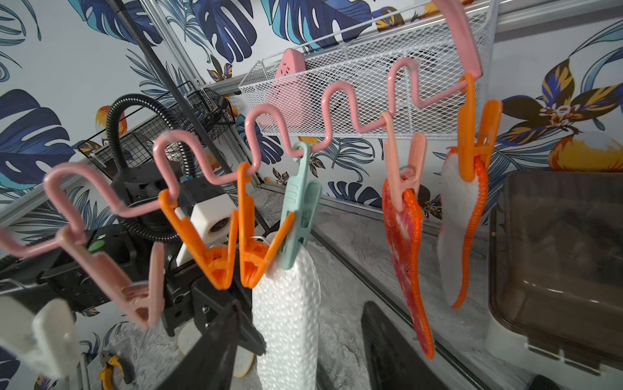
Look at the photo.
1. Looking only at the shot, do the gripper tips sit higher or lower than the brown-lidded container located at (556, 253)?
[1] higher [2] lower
2
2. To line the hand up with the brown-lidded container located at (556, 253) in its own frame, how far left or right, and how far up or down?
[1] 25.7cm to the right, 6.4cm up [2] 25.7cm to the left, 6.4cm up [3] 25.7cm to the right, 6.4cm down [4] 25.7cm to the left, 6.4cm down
3
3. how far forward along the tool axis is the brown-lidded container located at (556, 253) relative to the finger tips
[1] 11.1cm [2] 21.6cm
1
